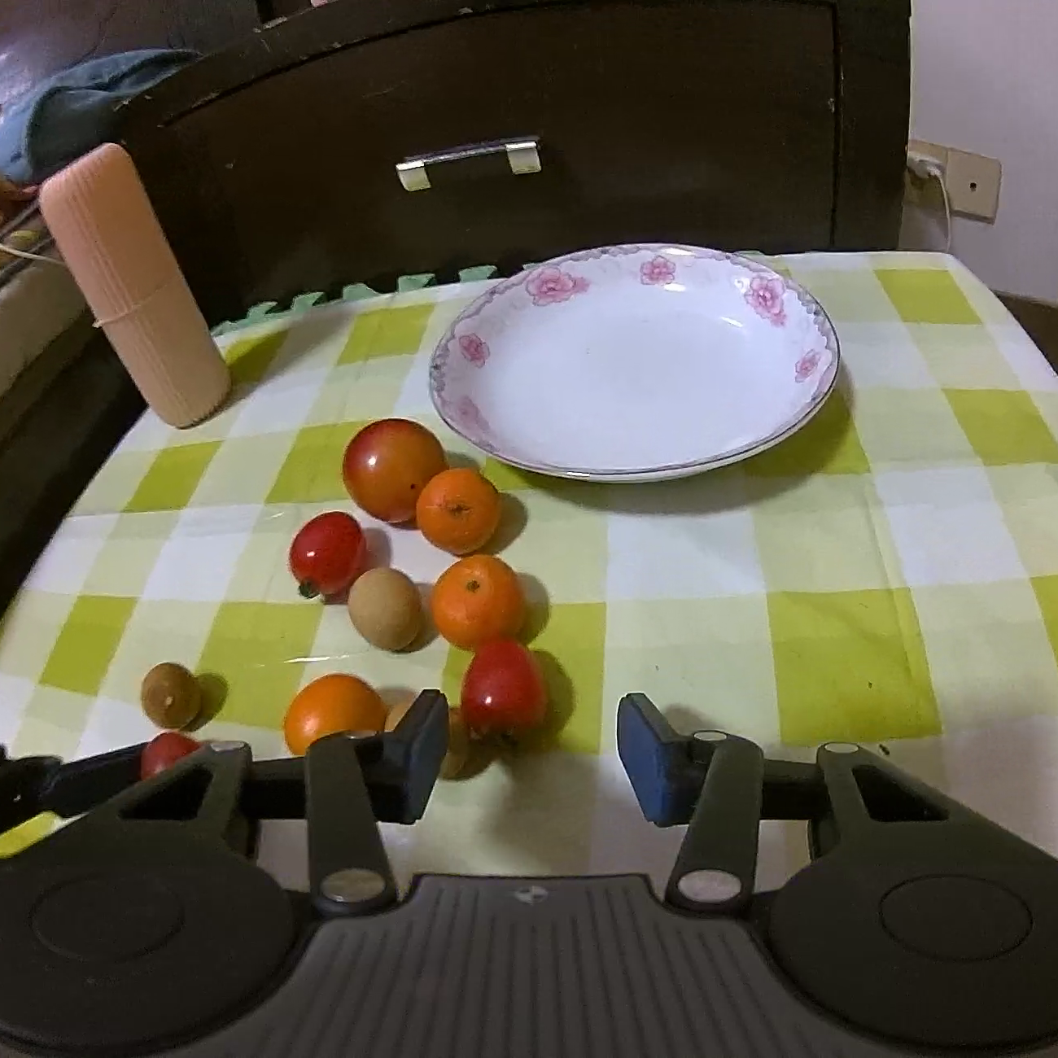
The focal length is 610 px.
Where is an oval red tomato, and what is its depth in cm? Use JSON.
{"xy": [504, 692], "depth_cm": 17.7}
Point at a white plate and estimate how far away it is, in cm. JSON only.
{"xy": [613, 361], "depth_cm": 28.4}
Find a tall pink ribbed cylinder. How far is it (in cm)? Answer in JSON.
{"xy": [102, 222], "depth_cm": 22.2}
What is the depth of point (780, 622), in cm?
19.4
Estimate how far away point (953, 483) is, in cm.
20.9
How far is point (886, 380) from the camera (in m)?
0.251
